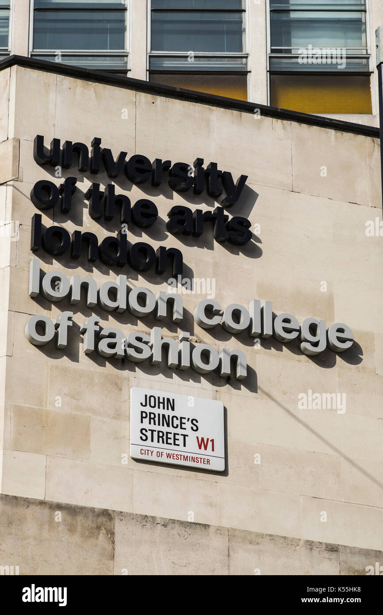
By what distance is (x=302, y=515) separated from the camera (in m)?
26.0

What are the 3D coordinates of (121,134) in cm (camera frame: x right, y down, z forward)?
(-148, -366, 2789)

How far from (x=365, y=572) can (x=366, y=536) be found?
2.92 meters

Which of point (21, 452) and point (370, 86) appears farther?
point (370, 86)

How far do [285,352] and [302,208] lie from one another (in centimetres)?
339

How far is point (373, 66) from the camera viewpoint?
30766mm

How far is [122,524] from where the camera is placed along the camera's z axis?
75.2 ft

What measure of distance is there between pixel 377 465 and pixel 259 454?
2618 millimetres

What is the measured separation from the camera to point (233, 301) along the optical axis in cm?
2727

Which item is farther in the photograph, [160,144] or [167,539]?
[160,144]

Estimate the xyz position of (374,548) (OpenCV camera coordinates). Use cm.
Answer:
(367, 483, 2639)

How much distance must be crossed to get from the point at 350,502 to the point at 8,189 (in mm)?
9282

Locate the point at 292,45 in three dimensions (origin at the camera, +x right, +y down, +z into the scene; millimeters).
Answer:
(2367, -6110, 30766)

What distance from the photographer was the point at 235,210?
28.2 m

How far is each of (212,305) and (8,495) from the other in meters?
6.51

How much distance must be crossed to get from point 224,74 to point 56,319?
7944mm

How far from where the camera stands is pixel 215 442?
25.8m

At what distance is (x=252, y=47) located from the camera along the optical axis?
30297 mm

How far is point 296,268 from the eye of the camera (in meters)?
28.1

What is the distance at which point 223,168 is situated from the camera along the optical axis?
2844 cm
